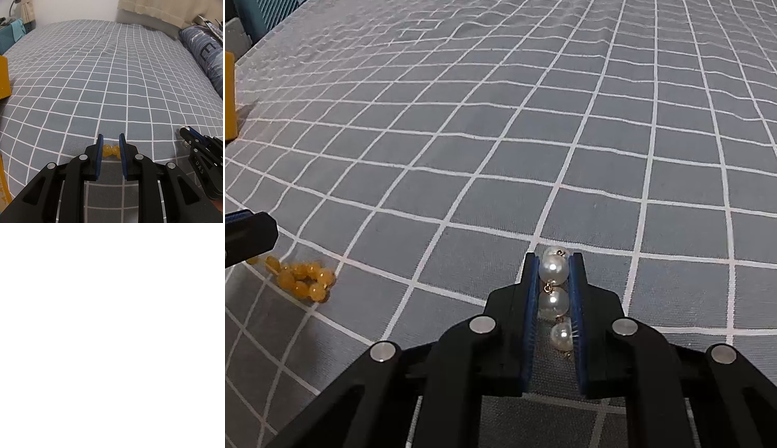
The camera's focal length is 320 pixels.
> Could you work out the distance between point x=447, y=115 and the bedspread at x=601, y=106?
The bedspread at x=601, y=106 lies at a distance from point x=447, y=115 of about 0.118 meters.
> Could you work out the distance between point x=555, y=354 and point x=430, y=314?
Point x=430, y=314 lies at a distance from point x=555, y=354 of about 0.058 meters.
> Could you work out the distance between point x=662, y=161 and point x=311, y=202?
Point x=311, y=202 lies at a distance from point x=662, y=161 of about 0.237 meters.
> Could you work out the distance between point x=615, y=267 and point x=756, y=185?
Point x=756, y=185 lies at a distance from point x=615, y=267 of about 0.112 meters.
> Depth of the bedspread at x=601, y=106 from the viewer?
Seen from the camera, the bedspread at x=601, y=106 lies at a depth of 0.220 meters.
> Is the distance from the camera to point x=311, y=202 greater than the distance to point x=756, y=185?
yep
